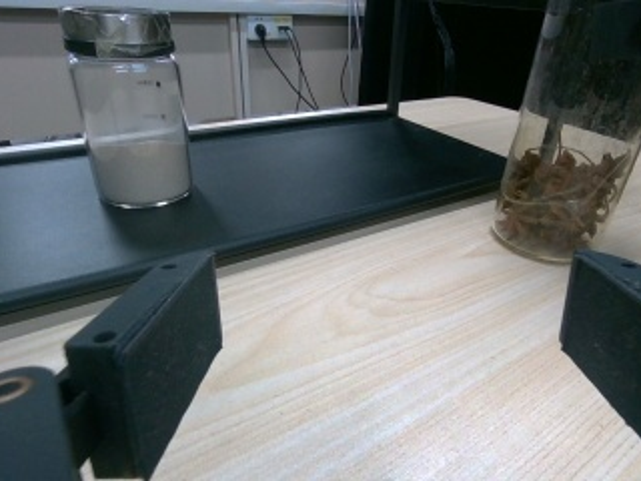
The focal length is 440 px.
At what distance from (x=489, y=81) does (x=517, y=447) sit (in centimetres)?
134.0

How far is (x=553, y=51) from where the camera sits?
205 millimetres

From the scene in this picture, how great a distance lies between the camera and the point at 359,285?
0.221 metres

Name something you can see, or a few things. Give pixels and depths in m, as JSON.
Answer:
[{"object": "metal-capped jar", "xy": [131, 111], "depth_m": 0.245}]

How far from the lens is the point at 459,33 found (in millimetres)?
1321

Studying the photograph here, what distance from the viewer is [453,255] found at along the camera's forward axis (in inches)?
9.77

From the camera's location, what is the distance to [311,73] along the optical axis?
1.726m

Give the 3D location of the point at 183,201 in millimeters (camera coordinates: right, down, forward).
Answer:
(-87, -25, 285)

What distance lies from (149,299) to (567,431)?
14.7 cm

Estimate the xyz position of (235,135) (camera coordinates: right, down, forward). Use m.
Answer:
(-0.077, -0.096, 0.406)

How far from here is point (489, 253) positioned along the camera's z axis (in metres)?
0.250

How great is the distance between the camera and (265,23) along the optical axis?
5.104 ft

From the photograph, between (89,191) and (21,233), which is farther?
(89,191)

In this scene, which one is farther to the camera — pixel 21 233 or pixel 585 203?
pixel 21 233

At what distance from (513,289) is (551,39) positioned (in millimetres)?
127

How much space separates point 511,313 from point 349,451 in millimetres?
109

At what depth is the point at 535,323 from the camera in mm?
196

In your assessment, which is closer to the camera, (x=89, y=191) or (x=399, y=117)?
(x=89, y=191)
